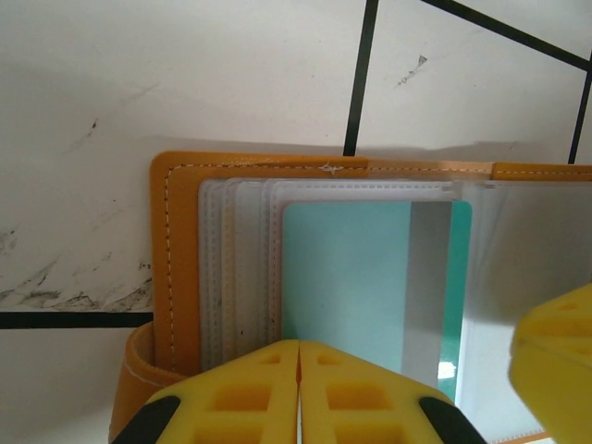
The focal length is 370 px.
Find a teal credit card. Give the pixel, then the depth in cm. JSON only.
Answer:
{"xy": [346, 277], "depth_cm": 9.7}

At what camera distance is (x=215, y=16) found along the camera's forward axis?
0.087 meters

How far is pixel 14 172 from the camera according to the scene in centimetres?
7.6

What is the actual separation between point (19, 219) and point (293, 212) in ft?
0.197

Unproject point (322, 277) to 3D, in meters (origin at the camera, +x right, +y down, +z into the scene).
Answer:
(0.007, 0.014, 0.095)

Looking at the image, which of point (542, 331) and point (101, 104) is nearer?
point (101, 104)

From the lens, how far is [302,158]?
0.096 metres

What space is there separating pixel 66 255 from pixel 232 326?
42 mm

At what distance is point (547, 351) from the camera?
88 millimetres

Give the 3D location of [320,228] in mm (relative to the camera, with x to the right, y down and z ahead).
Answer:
(7, 1, 93)

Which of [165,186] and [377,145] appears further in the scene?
[377,145]

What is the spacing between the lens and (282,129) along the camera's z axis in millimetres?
97

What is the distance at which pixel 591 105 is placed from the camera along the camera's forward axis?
142 millimetres

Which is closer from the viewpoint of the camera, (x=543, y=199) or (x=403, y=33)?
(x=403, y=33)

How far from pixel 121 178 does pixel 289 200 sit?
39mm

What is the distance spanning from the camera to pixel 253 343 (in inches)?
3.66

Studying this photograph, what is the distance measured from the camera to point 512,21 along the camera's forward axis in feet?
0.399

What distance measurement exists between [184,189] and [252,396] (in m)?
0.048
